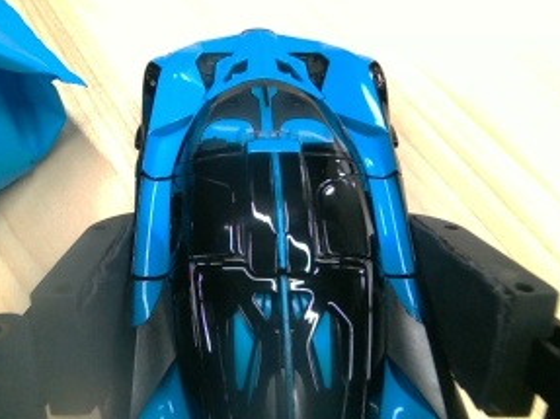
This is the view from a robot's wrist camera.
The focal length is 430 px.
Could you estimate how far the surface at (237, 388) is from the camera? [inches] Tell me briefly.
Around 3 in.
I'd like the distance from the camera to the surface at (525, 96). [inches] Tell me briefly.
6 in, roughly.
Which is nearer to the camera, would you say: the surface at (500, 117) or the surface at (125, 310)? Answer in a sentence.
Pretty sure it's the surface at (125, 310).
